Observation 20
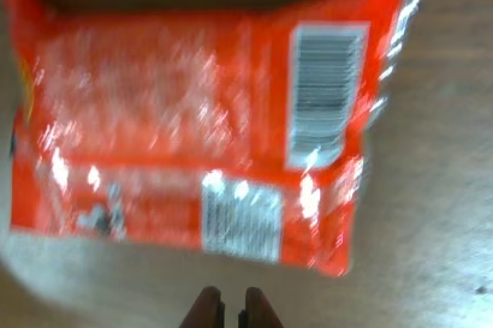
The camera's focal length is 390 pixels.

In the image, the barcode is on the right.
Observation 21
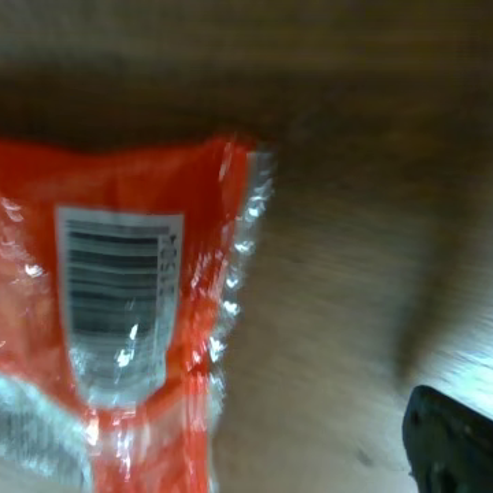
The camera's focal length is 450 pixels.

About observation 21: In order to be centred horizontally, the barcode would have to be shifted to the right.
